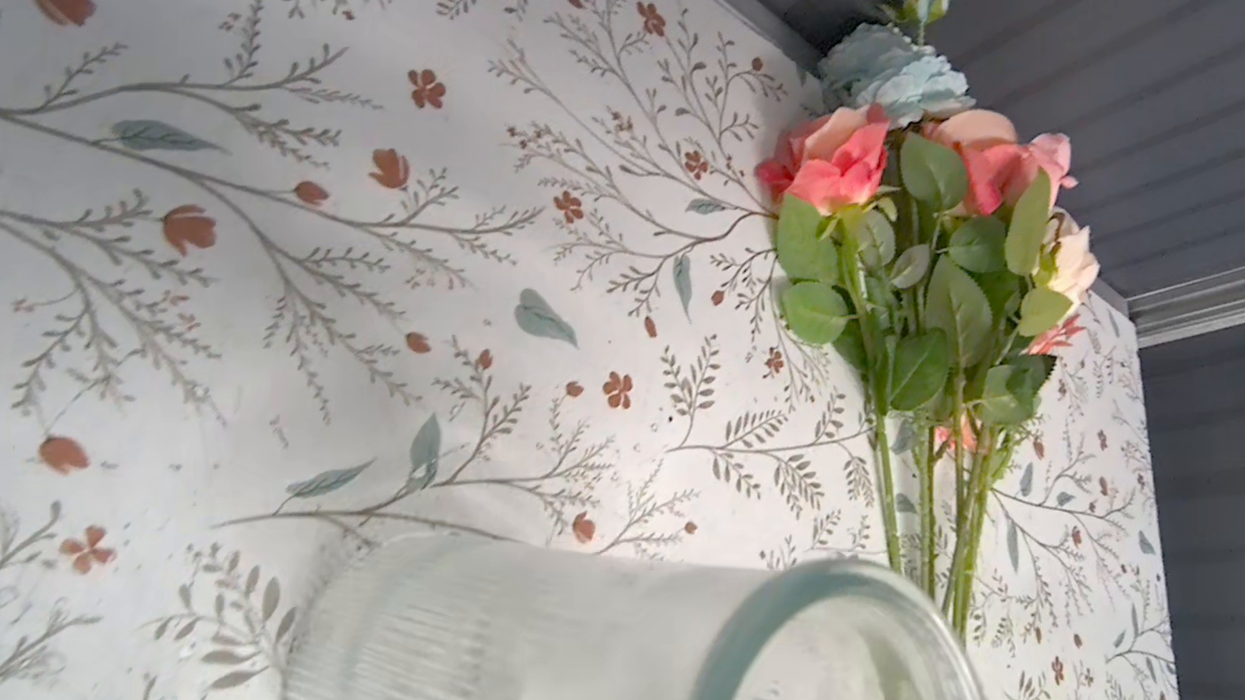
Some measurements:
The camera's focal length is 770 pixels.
The real-world length of the pink rose at (x=830, y=164) comes to approximately seven centimetres.
A grasp on the pink rose at (x=830, y=164) requires a jaw opening of about five centimetres.
The estimated depth of the pink rose at (x=830, y=164) from the camera is forty-two centimetres.
